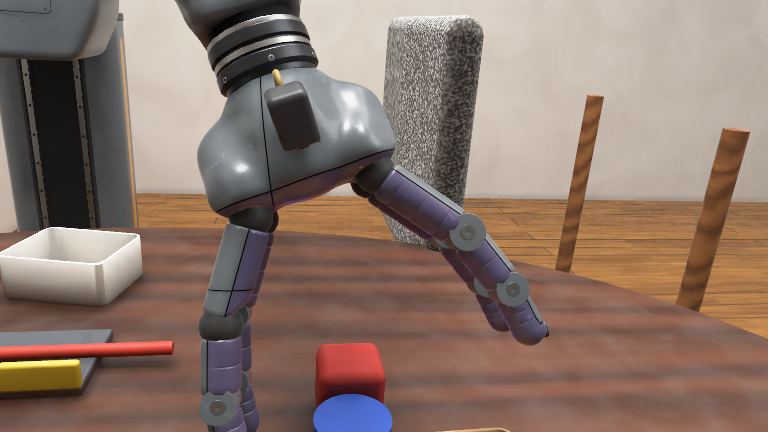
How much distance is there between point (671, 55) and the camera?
3.603 m

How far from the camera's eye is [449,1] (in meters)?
3.252

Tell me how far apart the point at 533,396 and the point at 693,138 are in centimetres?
397.9

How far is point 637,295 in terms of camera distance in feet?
2.256

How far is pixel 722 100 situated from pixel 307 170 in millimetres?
4277

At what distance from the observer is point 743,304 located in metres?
2.420

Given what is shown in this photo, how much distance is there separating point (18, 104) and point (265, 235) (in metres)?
1.084

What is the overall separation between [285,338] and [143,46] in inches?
117.90

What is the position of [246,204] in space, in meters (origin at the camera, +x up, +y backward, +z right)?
(0.006, -0.285, -0.071)

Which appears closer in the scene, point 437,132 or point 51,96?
point 437,132

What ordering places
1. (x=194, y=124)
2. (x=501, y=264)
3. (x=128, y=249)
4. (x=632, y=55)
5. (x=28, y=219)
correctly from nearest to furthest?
(x=501, y=264), (x=128, y=249), (x=28, y=219), (x=194, y=124), (x=632, y=55)

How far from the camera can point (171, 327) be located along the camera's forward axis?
540mm

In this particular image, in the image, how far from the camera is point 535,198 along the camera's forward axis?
3.778 m

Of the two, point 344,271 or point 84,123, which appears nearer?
point 344,271

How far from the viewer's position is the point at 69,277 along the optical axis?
1.814ft

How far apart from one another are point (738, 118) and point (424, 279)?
4.045 m

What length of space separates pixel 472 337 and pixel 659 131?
3740mm

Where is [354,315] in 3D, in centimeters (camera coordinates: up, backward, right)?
(-10.6, -58.8, -3.1)

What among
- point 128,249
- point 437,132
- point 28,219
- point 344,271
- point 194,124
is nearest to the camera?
point 128,249

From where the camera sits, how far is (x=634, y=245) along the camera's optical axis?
3037 millimetres

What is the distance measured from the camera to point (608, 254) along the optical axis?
2881 mm

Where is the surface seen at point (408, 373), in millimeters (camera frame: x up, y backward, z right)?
(-141, -494, 22)

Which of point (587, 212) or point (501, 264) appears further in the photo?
point (587, 212)
